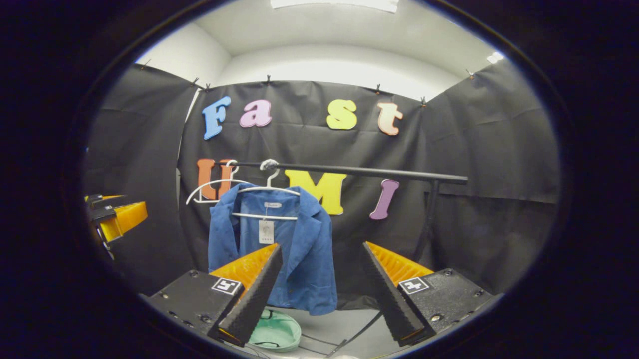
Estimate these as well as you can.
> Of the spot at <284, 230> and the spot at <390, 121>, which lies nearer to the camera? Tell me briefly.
Looks like the spot at <284, 230>.
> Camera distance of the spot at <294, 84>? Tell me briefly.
91 centimeters, roughly.
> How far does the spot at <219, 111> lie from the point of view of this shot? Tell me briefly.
It's roughly 83 centimeters from the lens.
